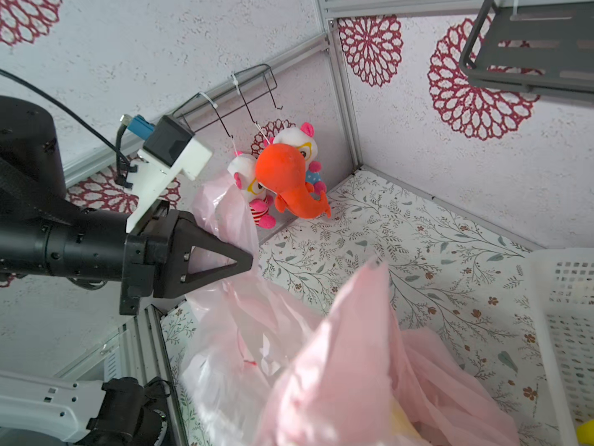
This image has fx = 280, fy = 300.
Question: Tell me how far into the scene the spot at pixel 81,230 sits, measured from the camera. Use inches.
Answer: ~9.0 inches

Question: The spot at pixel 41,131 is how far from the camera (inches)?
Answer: ~7.9 inches

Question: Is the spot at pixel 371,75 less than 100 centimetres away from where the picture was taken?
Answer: yep

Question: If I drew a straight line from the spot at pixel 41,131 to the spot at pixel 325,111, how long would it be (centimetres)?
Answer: ~70.9 centimetres

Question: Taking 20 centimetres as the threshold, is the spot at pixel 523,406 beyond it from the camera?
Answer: yep

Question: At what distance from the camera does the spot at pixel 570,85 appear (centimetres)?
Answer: ~29.6 centimetres

